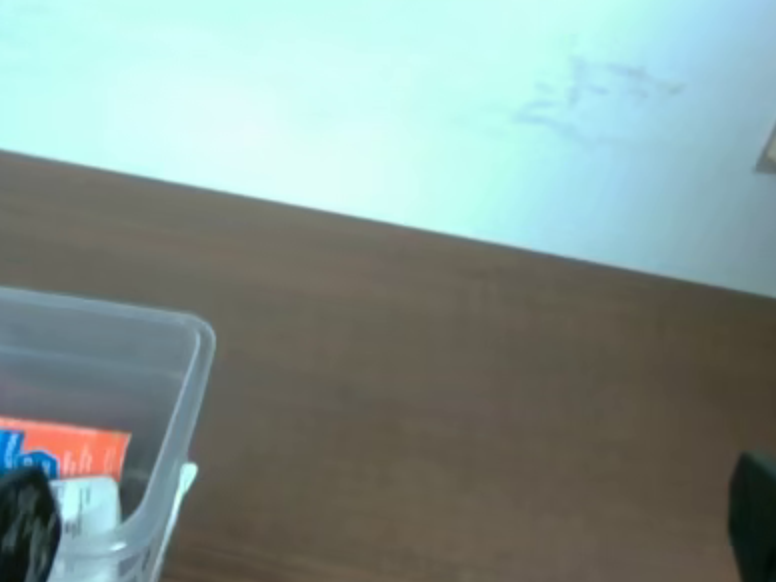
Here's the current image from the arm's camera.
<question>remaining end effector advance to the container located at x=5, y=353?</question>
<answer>about 7.9 inches</answer>
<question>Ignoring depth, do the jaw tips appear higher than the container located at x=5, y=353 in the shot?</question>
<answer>no</answer>
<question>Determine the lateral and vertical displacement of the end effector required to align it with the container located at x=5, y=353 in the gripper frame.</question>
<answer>left by 7.1 inches; down by 4.0 inches</answer>
